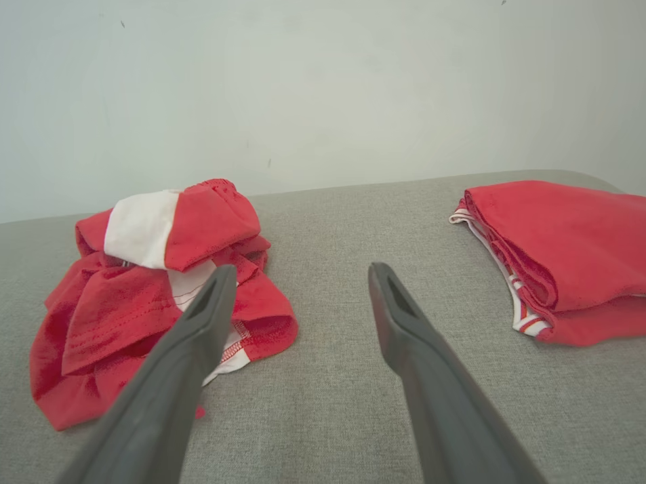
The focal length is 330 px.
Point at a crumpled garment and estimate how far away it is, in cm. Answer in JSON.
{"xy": [105, 314], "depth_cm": 18.1}
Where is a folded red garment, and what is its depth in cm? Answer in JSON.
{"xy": [592, 240], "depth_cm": 23.3}
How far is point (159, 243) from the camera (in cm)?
19.8
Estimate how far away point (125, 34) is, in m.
0.498
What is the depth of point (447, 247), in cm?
29.5
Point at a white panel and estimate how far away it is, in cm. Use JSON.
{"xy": [141, 226], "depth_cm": 20.0}
